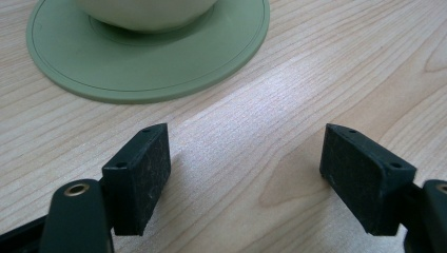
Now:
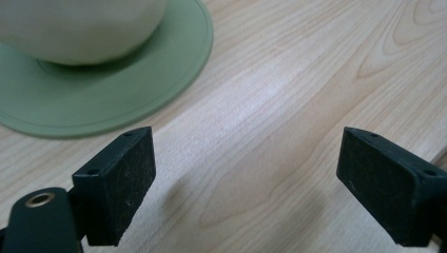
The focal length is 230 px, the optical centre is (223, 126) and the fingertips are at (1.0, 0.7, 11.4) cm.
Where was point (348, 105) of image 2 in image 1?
[416, 98]
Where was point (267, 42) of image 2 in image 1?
[326, 28]
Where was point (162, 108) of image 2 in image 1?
[219, 82]
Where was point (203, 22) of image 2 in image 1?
[260, 3]
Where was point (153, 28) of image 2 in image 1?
[212, 3]
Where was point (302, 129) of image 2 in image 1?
[366, 117]
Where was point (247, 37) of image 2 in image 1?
[304, 21]
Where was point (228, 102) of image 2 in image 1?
[287, 83]
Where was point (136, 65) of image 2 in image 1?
[193, 37]
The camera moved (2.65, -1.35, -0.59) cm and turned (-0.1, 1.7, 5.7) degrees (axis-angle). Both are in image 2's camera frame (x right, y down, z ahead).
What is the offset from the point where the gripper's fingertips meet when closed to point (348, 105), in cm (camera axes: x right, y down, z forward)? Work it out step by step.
Match in image 1: (416, 98)
Lens distortion: small
Corrected for the turn = (416, 98) rotated by (0.1, -1.7, -5.7) degrees = (401, 80)
Disparity in x = 401 - 348 = 53 px
Pixels from centre = 401 - 223 = 178 px
Depth = (focal length · move right - pixels from centre · move ahead) / disparity = (230 · 2.65 - 178 · (-0.59)) / 53 = (609.5 - (-105.02)) / 53 = 714.52 / 53 = 13.5 cm
Right of the camera = (x - centre x) · depth / focal length = (348 - 223) · 13.5 / 230 = 7.3 cm
Down from the camera = (y - centre y) · depth / focal length = (105 - 126) · 13.5 / 230 = -1.2 cm
Offset = (right, down, depth) - fingertips = (7.3, -1.2, 13.5) - (1.0, 0.7, 11.4) = (6.3, -1.9, 2.1) cm
Would closing now pinch that exact spot? no
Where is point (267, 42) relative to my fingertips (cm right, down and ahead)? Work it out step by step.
Match in image 1: (326, 28)
Lens distortion: small
Corrected for the turn = (326, 28) rotated by (0.1, -1.7, -5.7) degrees = (308, 19)
Disparity in x = 308 - 267 = 41 px
Pixels from centre = 308 - 223 = 85 px
Depth = (focal length · move right - pixels from centre · move ahead) / disparity = (230 · 2.65 - 85 · (-0.59)) / 41 = (609.5 - (-50.15)) / 41 = 659.65 / 41 = 16.1 cm
Right of the camera = (x - centre x) · depth / focal length = (267 - 223) · 16.1 / 230 = 3.1 cm
Down from the camera = (y - centre y) · depth / focal length = (42 - 126) · 16.1 / 230 = -5.9 cm
Offset = (right, down, depth) - fingertips = (3.1, -5.9, 16.1) - (1.0, 0.7, 11.4) = (2.1, -6.6, 4.7) cm
Would closing now pinch that exact spot? no
